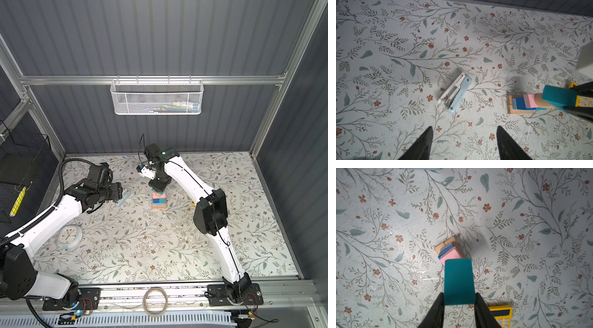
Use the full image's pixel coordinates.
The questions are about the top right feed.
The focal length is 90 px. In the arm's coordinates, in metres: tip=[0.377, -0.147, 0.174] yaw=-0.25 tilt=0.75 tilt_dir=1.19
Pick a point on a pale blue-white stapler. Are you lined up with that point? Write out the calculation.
Pale blue-white stapler: at (454, 91)
Going straight down, the gripper lands at: (456, 116)
Offset right in the image ~ -0.006 m
Offset up in the image ~ 0.059 m
Image right, in the arm's axes = (cos(yaw), sin(yaw)) = (cos(-0.25), sin(-0.25)) = (0.969, -0.247)
Image up, in the arm's axes = (-sin(yaw), cos(yaw)) = (0.247, 0.969)
Move = offset right * image right + offset up * image up = -0.006 * (0.969, -0.247) + 0.059 * (0.247, 0.969) = (0.009, 0.059) m
Goal = tip + move = (0.377, -0.147) + (0.009, 0.059) = (0.386, -0.088) m
Distance to move = sqrt(0.009**2 + 0.059**2) = 0.060 m
Lined up (within 0.02 m)? 0.060 >= 0.02, so no
